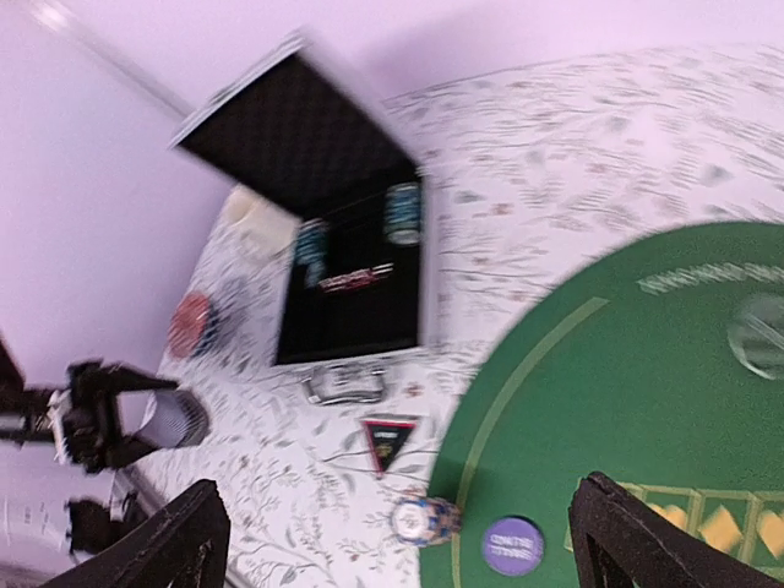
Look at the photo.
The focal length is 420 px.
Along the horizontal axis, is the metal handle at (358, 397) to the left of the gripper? yes
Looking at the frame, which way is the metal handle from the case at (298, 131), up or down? down
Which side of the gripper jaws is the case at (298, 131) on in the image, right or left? left
